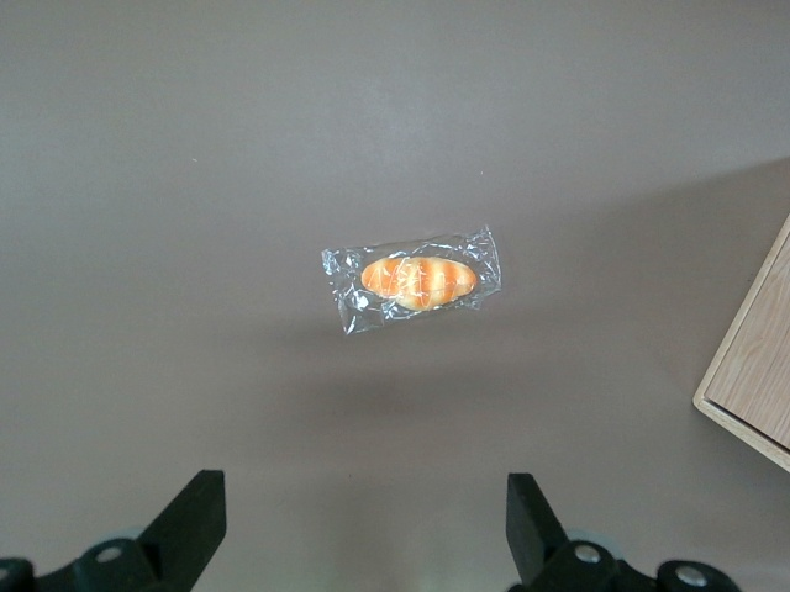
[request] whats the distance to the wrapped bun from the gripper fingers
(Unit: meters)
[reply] 0.38
